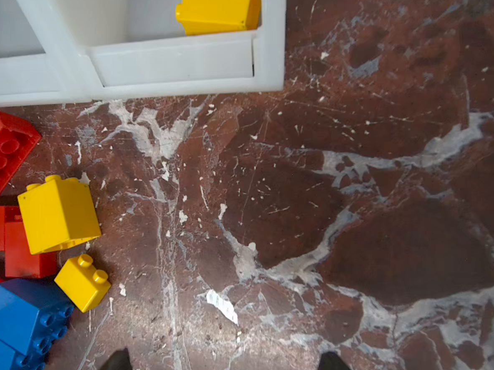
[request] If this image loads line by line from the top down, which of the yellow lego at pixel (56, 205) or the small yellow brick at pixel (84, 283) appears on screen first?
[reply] the yellow lego
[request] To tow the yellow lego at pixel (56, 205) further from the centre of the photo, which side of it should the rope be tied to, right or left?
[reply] left
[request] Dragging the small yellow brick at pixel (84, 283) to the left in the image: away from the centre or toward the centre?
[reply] away from the centre
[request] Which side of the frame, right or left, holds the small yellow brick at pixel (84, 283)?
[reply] left
